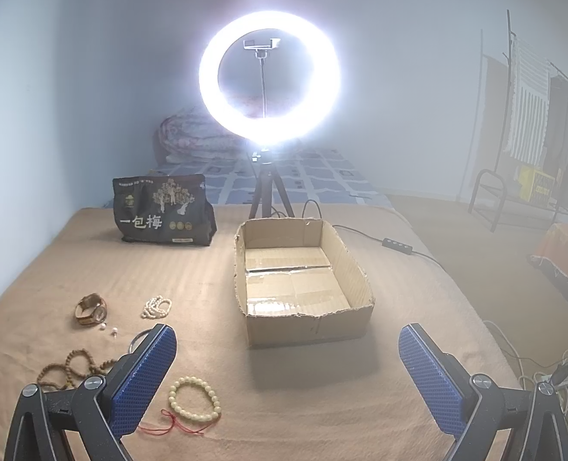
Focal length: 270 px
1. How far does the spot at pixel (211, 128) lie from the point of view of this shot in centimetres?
approx. 117.9 centimetres
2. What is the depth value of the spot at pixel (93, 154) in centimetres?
approx. 70.9 centimetres
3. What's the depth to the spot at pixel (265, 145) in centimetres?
approx. 50.6 centimetres
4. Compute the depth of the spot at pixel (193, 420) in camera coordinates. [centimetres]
approx. 21.9 centimetres
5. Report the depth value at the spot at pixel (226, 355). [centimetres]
approx. 30.4 centimetres
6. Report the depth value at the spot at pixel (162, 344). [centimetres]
approx. 9.0 centimetres
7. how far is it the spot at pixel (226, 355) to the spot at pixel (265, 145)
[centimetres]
approx. 38.5 centimetres
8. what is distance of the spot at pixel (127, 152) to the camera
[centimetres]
approx. 94.1 centimetres
